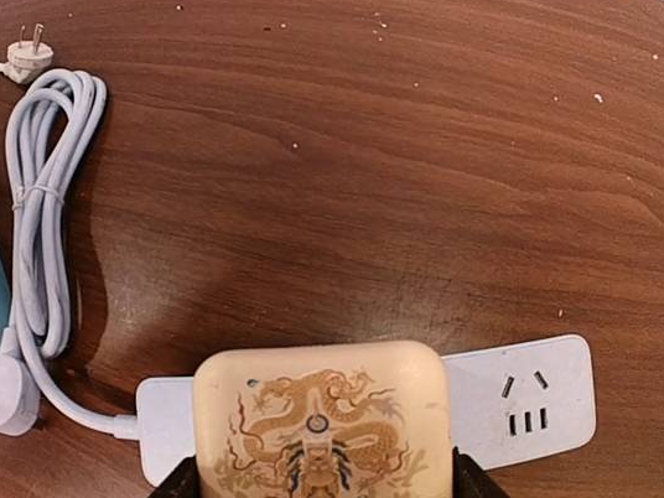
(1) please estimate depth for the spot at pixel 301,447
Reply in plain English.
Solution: From the viewpoint of this photo, the spot at pixel 301,447 is 3.1 inches away.
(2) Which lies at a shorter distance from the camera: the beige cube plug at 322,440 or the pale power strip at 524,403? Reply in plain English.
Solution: Between the pale power strip at 524,403 and the beige cube plug at 322,440, the nearer to the camera turns out to be the beige cube plug.
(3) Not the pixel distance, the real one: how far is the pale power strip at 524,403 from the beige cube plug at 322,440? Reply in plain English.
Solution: The direct distance between the pale power strip at 524,403 and the beige cube plug at 322,440 works out to 3.6 inches.
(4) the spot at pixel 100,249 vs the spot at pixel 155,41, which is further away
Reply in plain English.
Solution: Out of the spot at pixel 100,249 and the spot at pixel 155,41, the one further from the camera is the spot at pixel 155,41.
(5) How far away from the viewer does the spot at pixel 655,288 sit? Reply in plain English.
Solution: Along the camera's viewing axis, the spot at pixel 655,288 is 6.7 inches out.
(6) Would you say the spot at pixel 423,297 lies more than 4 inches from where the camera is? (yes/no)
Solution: Yes.
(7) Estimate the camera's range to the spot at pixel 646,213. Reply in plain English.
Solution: The spot at pixel 646,213 appears at a camera distance of 7.2 inches.
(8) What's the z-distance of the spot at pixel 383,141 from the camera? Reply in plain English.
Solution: Measured from the camera, the spot at pixel 383,141 is 8.0 inches away.
